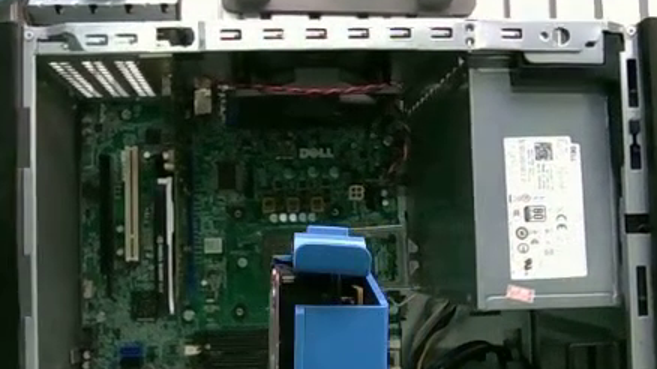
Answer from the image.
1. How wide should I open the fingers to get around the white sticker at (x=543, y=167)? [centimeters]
4.2 centimeters
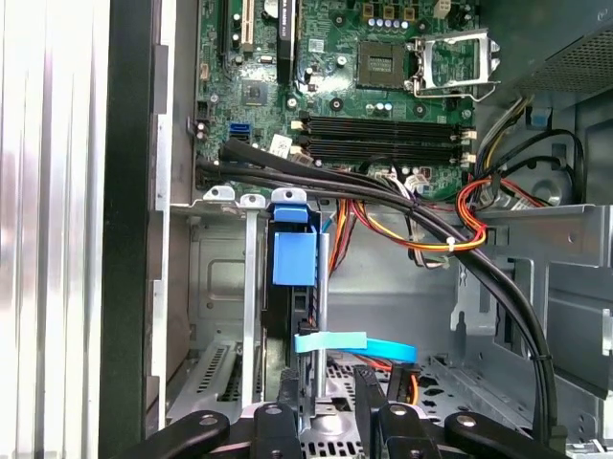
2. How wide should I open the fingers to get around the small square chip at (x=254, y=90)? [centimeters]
2.1 centimeters
